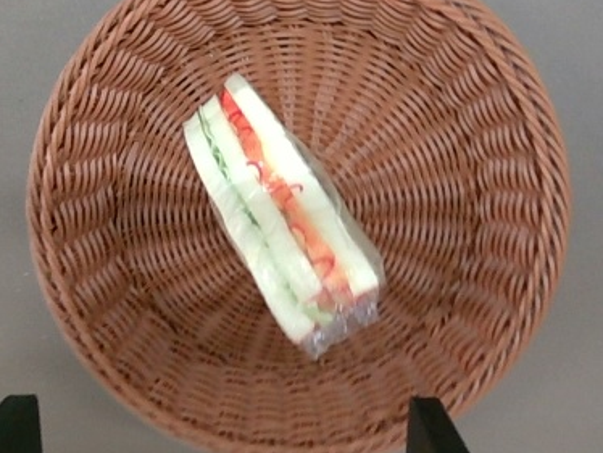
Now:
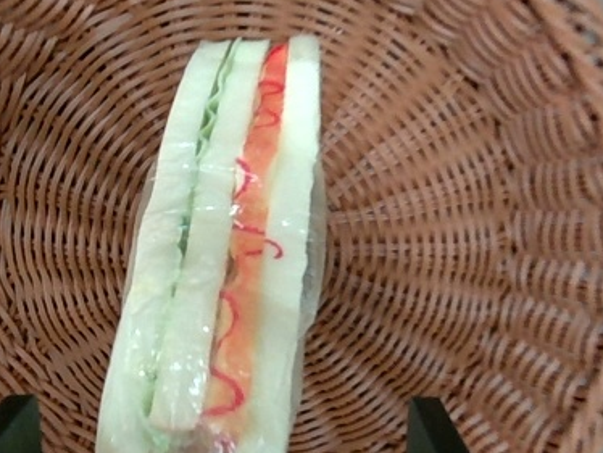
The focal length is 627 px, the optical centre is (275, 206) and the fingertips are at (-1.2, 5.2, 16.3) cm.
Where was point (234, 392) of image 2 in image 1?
[328, 261]
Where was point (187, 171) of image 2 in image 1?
[228, 188]
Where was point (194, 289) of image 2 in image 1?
[273, 233]
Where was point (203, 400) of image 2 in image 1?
[315, 276]
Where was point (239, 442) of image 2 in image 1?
[346, 283]
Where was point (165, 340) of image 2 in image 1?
[278, 264]
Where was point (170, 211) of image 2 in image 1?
[235, 212]
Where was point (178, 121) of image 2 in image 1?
[204, 170]
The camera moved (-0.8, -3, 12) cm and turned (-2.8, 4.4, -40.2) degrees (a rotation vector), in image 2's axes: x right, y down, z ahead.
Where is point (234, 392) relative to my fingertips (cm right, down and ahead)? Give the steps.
Match in image 1: (328, 261)
Lens distortion: small
Corrected for the turn = (328, 261) rotated by (2.8, -4.4, 40.2) degrees = (246, 238)
Parallax in y = 238 - 392 = -154 px
Pixels from centre = 238 - 206 = 32 px
Depth = (focal length * move down - pixels from centre * move ahead) / parallax = (627 * (-3) - 32 * 12) / (-154) = (-1881 - 384) / (-154) = -2265 / (-154) = 14.7 cm
Right of the camera = (x - centre x) * depth / focal length = (234 - 275) * 14.7 / 627 = -1.0 cm
Down from the camera = (y - centre y) * depth / focal length = (392 - 206) * 14.7 / 627 = 4.4 cm
Offset = (right, down, depth) - fingertips = (-1.0, 4.4, 14.7) - (-1.2, 5.2, 16.3) = (0.2, -0.8, -1.6) cm
Between the fingers? maybe
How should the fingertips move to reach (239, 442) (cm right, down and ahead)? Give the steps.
Match in image 1: (346, 283)
Lens distortion: small
Corrected for the turn = (346, 283) rotated by (2.8, -4.4, 40.2) degrees = (246, 266)
Parallax in y = 266 - 442 = -176 px
Pixels from centre = 266 - 206 = 60 px
Depth = (focal length * move down - pixels from centre * move ahead) / parallax = (627 * (-3) - 60 * 12) / (-176) = (-1881 - 720) / (-176) = -2601 / (-176) = 14.8 cm
Right of the camera = (x - centre x) * depth / focal length = (239 - 275) * 14.8 / 627 = -0.8 cm
Down from the camera = (y - centre y) * depth / focal length = (442 - 206) * 14.8 / 627 = 5.6 cm
Offset = (right, down, depth) - fingertips = (-0.8, 5.6, 14.8) - (-1.2, 5.2, 16.3) = (0.4, 0.4, -1.5) cm
Between the fingers? yes
